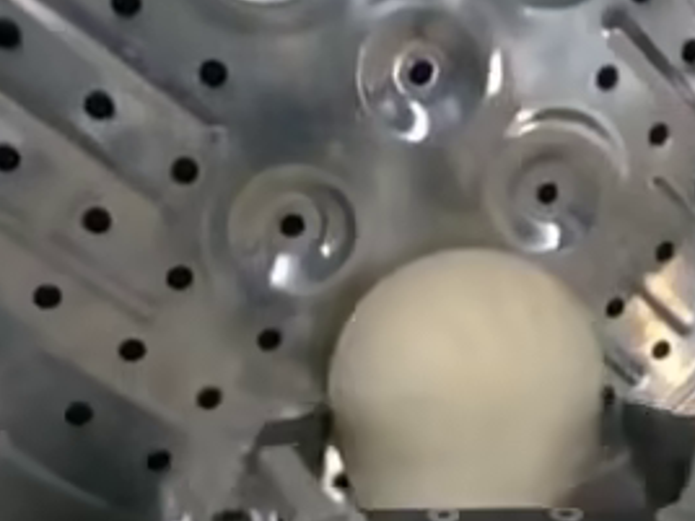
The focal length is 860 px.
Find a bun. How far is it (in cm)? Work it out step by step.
Location: (470, 377)
Edges: (333, 379), (605, 379)
Size in pixels = 605 - 333 = 272 px
Physical size: about 7.4 cm
Distance from the camera = focal length * physical size / size in pixels = 860 * 7.4 / 272 = 23.4 cm
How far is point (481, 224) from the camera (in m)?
0.237
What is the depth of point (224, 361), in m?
0.228
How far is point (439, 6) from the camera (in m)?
0.215
